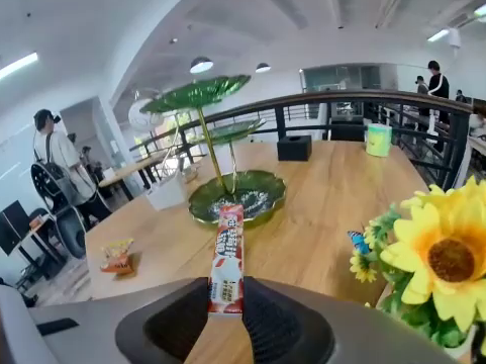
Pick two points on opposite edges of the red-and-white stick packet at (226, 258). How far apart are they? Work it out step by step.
Real size ≈ 2.4 cm
Edges: (213, 258), (242, 259)
Size in the image = sqrt((242 - 213)^2 + (259 - 258)^2) = 29 px
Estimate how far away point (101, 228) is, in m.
0.514
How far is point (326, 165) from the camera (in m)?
0.433
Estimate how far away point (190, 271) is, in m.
0.258
